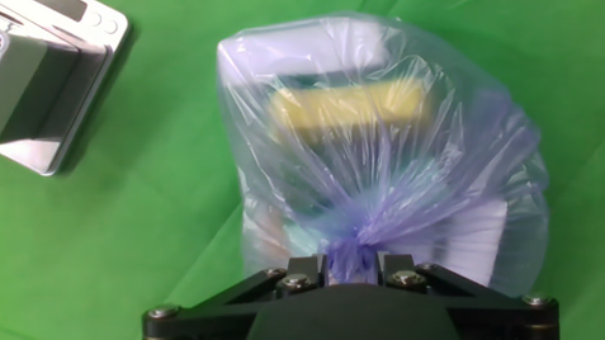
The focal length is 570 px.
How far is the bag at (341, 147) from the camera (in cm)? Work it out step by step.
Actual size ≈ 18.7 cm
Edges: (229, 140), (542, 162)
Apparent size = √((542 − 229)² + (162 − 140)²) = 314 px
Depth = focal length × actual size / apparent size = 570 × 18.7 / 314 = 33.9 cm
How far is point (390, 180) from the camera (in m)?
0.316
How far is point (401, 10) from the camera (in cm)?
41.4
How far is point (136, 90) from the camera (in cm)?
41.2
